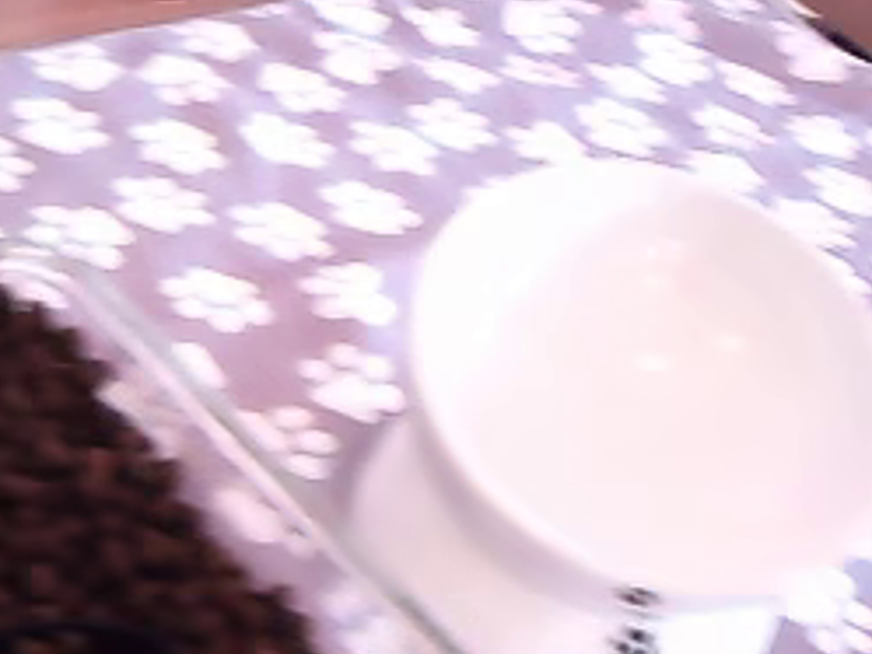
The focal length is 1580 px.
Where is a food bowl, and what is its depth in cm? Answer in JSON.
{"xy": [649, 435], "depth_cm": 42.5}
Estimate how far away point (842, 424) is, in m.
0.411
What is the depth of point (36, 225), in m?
0.500
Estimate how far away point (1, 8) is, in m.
0.599
